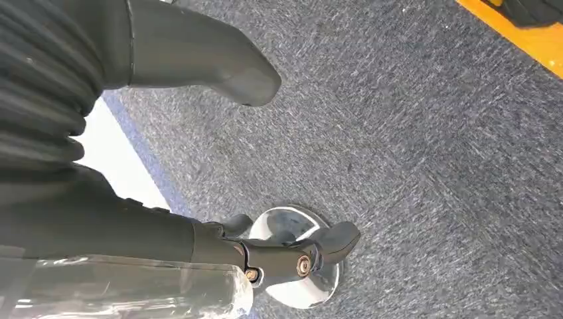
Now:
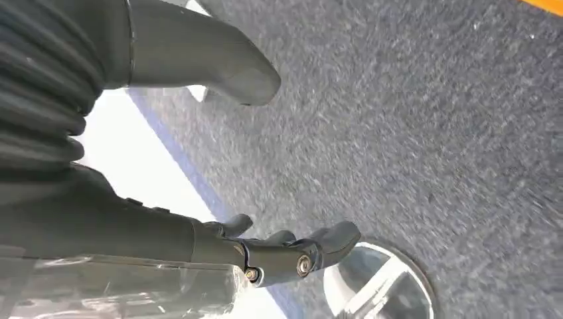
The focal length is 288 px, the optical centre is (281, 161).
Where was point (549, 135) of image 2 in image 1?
[448, 118]
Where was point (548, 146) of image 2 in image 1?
[446, 128]
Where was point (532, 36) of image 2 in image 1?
[447, 26]
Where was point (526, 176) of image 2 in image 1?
[426, 153]
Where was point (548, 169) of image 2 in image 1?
[443, 148]
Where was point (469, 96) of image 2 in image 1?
[391, 76]
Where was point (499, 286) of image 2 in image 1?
[394, 248]
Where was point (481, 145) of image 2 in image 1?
[396, 122]
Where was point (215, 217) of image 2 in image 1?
[150, 176]
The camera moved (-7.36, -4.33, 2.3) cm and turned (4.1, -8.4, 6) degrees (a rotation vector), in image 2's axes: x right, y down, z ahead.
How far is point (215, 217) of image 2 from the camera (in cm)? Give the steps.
Match in image 1: (150, 176)
Lens distortion: small
Corrected for the turn = (150, 176) rotated by (-4.1, 8.4, -6) degrees = (200, 206)
Parallax in x = 200 − 215 = -15 px
Pixels from centre = 200 − 281 = -81 px
Depth = (focal length × move right − pixels from centre × move ahead) ÷ parallax = (288 × (-7.36) − (-81) × 2.3) ÷ (-15) = (-2119.68 − (-186.3)) ÷ (-15) = -1933.38 ÷ (-15) = 128.9 cm
